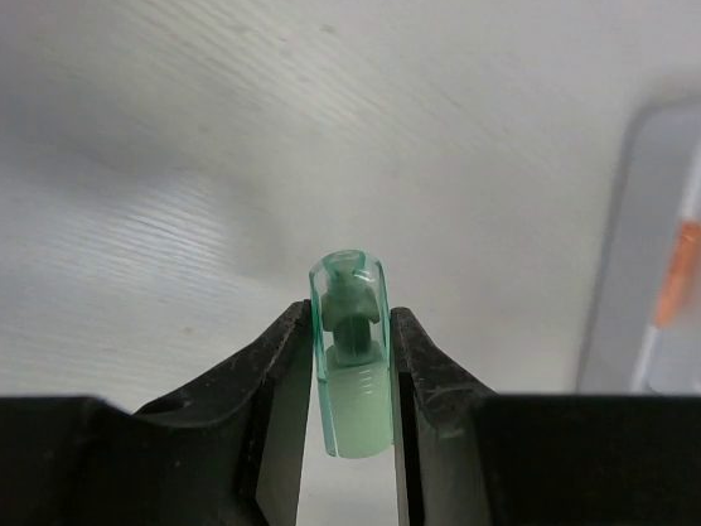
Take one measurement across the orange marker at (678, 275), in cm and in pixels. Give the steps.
Physical size ≈ 8.6 cm
Edge pixels: (664, 326), (695, 222)
Apparent size = √((695 − 664)² + (326 − 222)²) = 109 px
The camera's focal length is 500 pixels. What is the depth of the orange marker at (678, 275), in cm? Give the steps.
Distance = focal length × physical size / apparent size = 500 × 8.6 / 109 = 39.4 cm
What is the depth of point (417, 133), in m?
0.229
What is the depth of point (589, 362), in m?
0.376
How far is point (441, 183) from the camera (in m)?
0.248
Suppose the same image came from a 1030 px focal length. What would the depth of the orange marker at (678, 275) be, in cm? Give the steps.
Distance = focal length × physical size / apparent size = 1030 × 8.6 / 109 = 81.3 cm
